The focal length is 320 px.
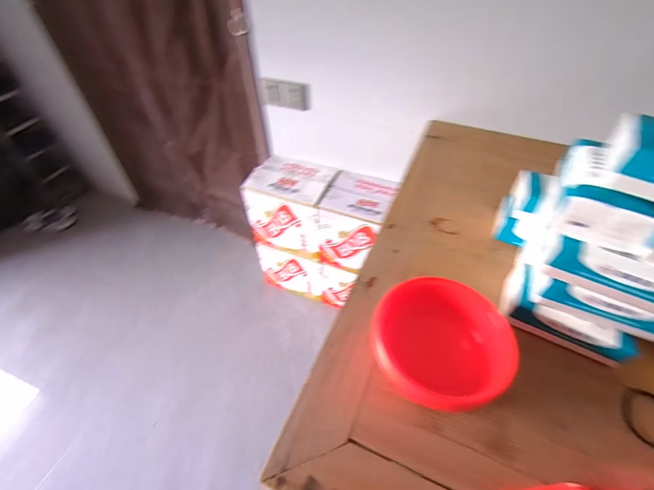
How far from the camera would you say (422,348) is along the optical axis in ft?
1.361

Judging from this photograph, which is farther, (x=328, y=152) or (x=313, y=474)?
(x=328, y=152)

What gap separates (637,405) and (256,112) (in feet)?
4.111

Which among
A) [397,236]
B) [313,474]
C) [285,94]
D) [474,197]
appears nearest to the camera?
[313,474]

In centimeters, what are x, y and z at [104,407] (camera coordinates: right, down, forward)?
(-88.6, 64.7, 127.8)

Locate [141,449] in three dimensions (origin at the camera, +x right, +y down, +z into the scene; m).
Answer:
(-0.675, 0.742, 1.167)

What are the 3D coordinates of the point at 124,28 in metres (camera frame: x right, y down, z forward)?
(-0.716, -0.767, 1.137)

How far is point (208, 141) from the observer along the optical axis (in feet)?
4.677

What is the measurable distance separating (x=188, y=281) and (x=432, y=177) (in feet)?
4.648

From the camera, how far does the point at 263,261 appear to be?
4.904 ft

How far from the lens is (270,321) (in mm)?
1477

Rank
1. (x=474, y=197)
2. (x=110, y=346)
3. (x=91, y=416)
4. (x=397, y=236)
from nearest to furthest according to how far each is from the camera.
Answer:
(x=397, y=236) → (x=474, y=197) → (x=91, y=416) → (x=110, y=346)

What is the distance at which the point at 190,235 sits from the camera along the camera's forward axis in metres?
1.922

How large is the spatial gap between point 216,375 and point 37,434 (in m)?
0.686

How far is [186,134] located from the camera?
1456 millimetres

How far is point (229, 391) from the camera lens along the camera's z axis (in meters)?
1.309

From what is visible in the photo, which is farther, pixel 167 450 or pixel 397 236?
pixel 167 450

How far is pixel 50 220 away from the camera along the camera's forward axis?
6.787ft

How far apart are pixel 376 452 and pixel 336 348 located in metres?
0.143

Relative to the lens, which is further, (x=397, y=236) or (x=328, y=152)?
(x=328, y=152)

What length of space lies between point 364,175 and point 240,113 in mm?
530

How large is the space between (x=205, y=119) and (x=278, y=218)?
1.705 ft

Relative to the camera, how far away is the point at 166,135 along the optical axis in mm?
1508
